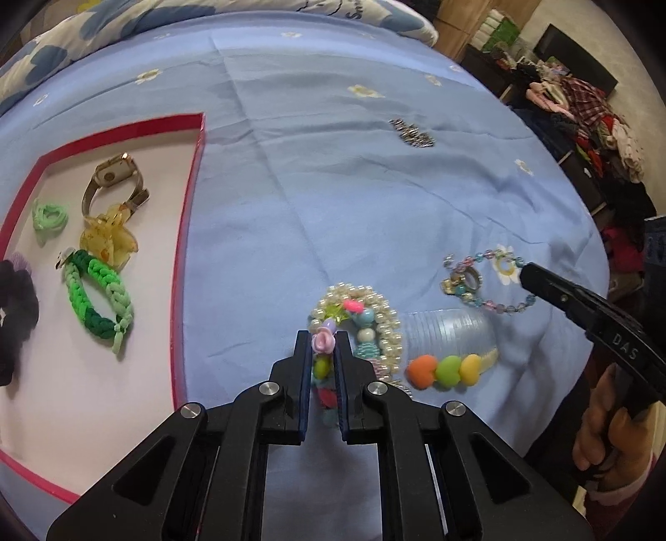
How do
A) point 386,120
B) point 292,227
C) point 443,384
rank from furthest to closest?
1. point 386,120
2. point 292,227
3. point 443,384

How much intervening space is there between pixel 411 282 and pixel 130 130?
0.28 meters

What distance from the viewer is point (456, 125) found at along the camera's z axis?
1.076 feet

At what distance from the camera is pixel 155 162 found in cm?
16.9

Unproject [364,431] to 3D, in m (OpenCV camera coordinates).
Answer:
(0.013, 0.047, 0.065)

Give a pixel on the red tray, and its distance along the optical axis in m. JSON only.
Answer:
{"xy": [158, 239], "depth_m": 0.143}

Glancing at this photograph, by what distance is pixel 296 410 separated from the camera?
73 mm

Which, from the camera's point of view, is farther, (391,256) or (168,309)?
(391,256)

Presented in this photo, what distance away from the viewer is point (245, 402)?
71 millimetres

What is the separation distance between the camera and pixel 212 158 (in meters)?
0.18

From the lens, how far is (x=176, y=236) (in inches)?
5.79

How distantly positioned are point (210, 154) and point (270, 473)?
23.0 cm

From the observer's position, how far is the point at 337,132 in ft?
0.76

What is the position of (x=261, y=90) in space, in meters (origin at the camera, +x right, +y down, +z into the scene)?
(-0.070, -0.217, 0.240)

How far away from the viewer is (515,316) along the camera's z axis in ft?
0.57

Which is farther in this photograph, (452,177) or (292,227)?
(452,177)

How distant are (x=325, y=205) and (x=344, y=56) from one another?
0.40 m

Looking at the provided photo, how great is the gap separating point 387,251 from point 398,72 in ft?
1.50
